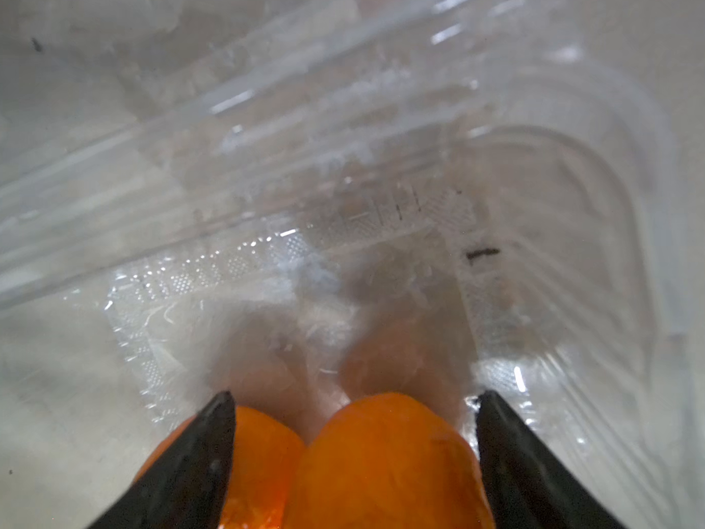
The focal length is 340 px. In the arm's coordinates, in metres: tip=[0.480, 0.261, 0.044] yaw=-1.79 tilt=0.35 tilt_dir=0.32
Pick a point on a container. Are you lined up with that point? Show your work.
Container: at (315, 203)
Where the gripper would land: (357, 419)
Offset right in the image ≈ -0.017 m
Offset up in the image ≈ 0.054 m
Image right, in the arm's axes = (cos(yaw), sin(yaw)) = (cos(-1.79), sin(-1.79)) = (-0.217, -0.976)
Image up, in the arm's axes = (-sin(yaw), cos(yaw)) = (0.976, -0.217)
Move = offset right × image right + offset up × image up = -0.017 × (-0.217, -0.976) + 0.054 × (0.976, -0.217) = (0.056, 0.005) m
Goal = tip + move = (0.480, 0.261) + (0.056, 0.005) = (0.536, 0.266) m
Distance to move = √(0.056² + 0.005²) = 0.056 m
Lined up (within 0.02 m)? 0.056 ≥ 0.02, so no
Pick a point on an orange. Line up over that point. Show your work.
Orange: at (267, 447)
Where the gripper would land: (357, 419)
Offset right in the image ≈ -0.028 m
Offset up in the image ≈ -0.017 m
Image right, in the arm's axes = (cos(yaw), sin(yaw)) = (cos(-1.79), sin(-1.79)) = (-0.217, -0.976)
Image up, in the arm's axes = (-sin(yaw), cos(yaw)) = (0.976, -0.217)
Move = offset right × image right + offset up × image up = -0.028 × (-0.217, -0.976) + (-0.017) × (0.976, -0.217) = (-0.011, 0.031) m
Goal = tip + move = (0.480, 0.261) + (-0.011, 0.031) = (0.469, 0.292) m
Distance to move = √((-0.011)² + 0.031²) = 0.033 m
Already lined up (within 0.02 m)? 0.033 ≥ 0.02, so no
